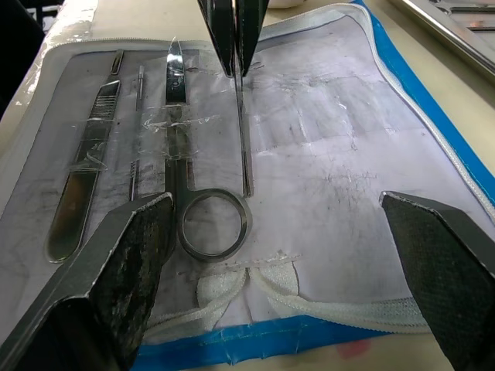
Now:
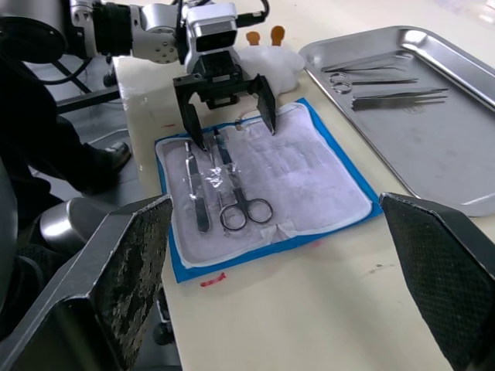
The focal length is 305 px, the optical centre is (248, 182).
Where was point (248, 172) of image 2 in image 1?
[214, 129]
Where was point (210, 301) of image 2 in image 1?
out of view
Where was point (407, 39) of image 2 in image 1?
out of view
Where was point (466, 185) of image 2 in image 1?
out of view
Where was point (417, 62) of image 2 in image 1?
out of view
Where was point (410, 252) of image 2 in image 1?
on the gripper
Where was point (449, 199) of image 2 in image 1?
out of view
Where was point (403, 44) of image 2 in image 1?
out of view
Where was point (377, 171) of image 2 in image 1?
out of view
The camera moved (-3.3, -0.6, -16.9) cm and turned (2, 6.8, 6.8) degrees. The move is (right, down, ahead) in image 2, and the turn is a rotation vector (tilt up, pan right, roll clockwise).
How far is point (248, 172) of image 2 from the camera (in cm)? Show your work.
Same point in image 1: (214, 129)
Lens distortion: small
With the camera's turn undone = (214, 129) rotated by (-2, -6.8, -6.8) degrees = (171, 145)
Disparity in x = 171 - 248 = -77 px
Pixels from centre = 171 - 248 = -77 px
Depth = (focal length * move right - pixels from centre * move ahead) / disparity = (305 * (-3.3) - (-77) * (-16.9)) / (-77) = (-1006.5 - 1301.3) / (-77) = -2307.8 / (-77) = 30.0 cm
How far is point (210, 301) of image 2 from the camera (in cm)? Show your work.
Same point in image 1: out of view, so can't triangulate
Depth by eye ≈ 22.2 cm
